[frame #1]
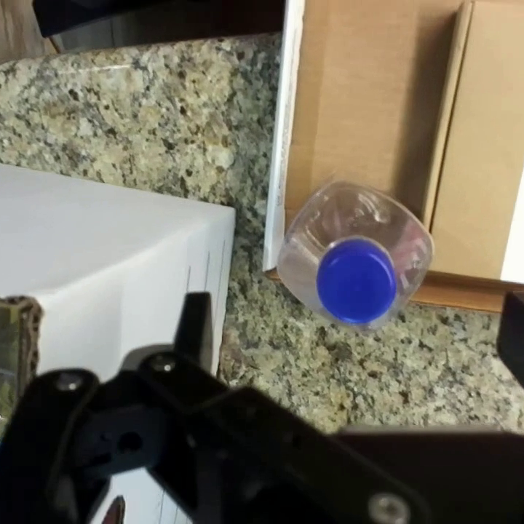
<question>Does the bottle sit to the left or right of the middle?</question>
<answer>Right</answer>
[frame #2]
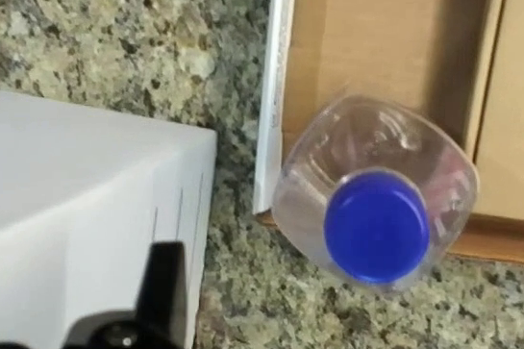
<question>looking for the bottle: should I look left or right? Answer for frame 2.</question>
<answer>Right</answer>
